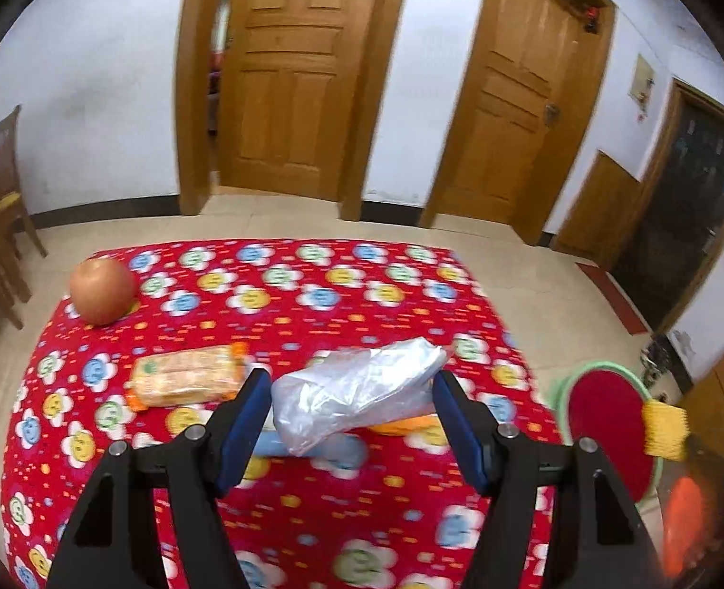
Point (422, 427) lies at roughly 21cm from the camera.
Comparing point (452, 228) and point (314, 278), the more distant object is point (452, 228).
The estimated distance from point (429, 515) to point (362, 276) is 26cm.
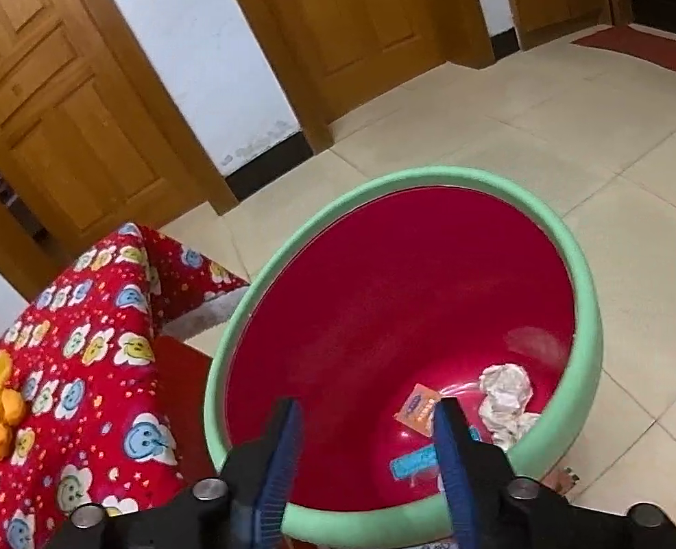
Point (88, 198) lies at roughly 163cm from the camera.
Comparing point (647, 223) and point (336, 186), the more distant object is point (336, 186).
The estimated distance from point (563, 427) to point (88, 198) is 195cm.
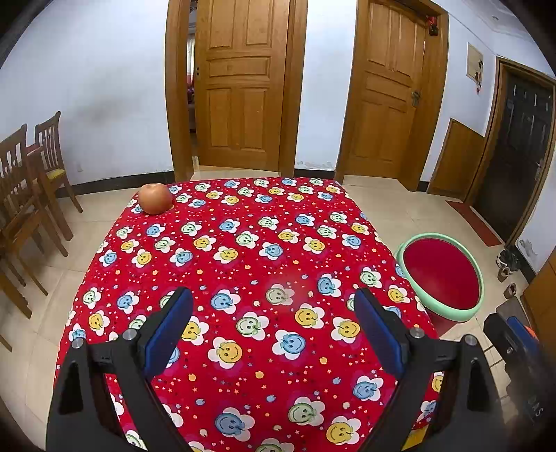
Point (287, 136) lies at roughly 149cm from the camera.
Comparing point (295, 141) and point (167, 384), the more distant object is point (295, 141).
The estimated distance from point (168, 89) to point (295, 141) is 103cm.
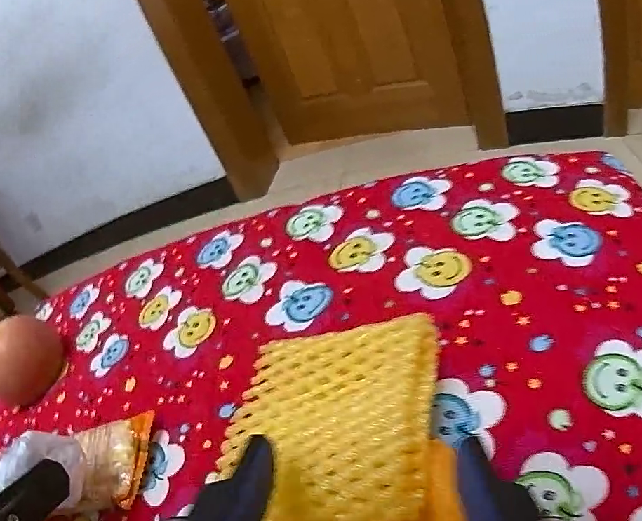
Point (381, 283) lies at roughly 22cm from the camera.
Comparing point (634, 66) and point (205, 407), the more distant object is point (634, 66).
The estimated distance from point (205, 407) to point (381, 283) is 11cm.
